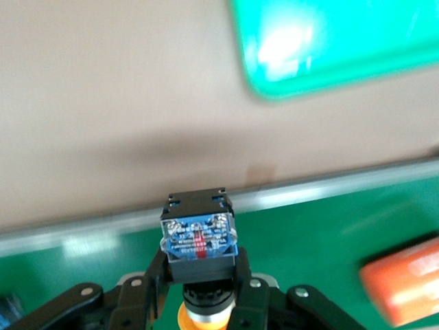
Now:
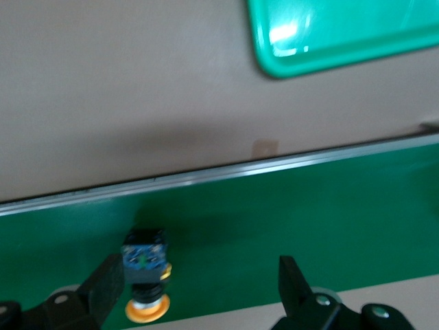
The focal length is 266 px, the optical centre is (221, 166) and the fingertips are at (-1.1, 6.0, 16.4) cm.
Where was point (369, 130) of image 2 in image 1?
[374, 153]
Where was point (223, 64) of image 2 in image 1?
[211, 89]
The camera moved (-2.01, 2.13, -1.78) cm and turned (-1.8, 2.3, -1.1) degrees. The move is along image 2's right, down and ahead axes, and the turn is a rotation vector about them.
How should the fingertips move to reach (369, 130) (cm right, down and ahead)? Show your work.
Match in image 1: (374, 153)
Lens distortion: small
Corrected for the turn = (374, 153) rotated by (1.8, -2.3, 1.1) degrees = (361, 148)
Disparity in y = 148 - 130 = 18 px
Pixels from centre = 148 - 166 = -18 px
Depth = (focal length * move down - pixels from centre * move ahead) / disparity = (266 * 2.13 - (-18) * (-1.78)) / 18 = (566.58 - 32.04) / 18 = 534.54 / 18 = 29.7 cm
Right of the camera ~ 16.7 cm
Down from the camera ~ -4.0 cm
From the fingertips = (right, down, depth) - fingertips = (16.7, -4.0, 29.7) - (-1.1, 6.0, 16.4) = (17.8, -10.0, 13.3) cm
Between the fingers? no
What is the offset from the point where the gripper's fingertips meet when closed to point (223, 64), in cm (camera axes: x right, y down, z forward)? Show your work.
Match in image 1: (211, 89)
Lens distortion: small
Corrected for the turn = (211, 89) rotated by (1.8, -2.3, 1.1) degrees = (202, 79)
Disparity in x = 202 - 223 = -21 px
Pixels from centre = 202 - 221 = -19 px
Depth = (focal length * move right - pixels from centre * move ahead) / disparity = (266 * (-2.01) - (-19) * (-1.78)) / (-21) = (-534.66 - 33.82) / (-21) = -568.48 / (-21) = 27.1 cm
Right of the camera = (x - centre x) * depth / focal length = (223 - 221) * 27.1 / 266 = 0.2 cm
Down from the camera = (y - centre y) * depth / focal length = (64 - 166) * 27.1 / 266 = -10.4 cm
From the fingertips = (right, down, depth) - fingertips = (0.2, -10.4, 27.1) - (-1.1, 6.0, 16.4) = (1.3, -16.4, 10.7) cm
Between the fingers? no
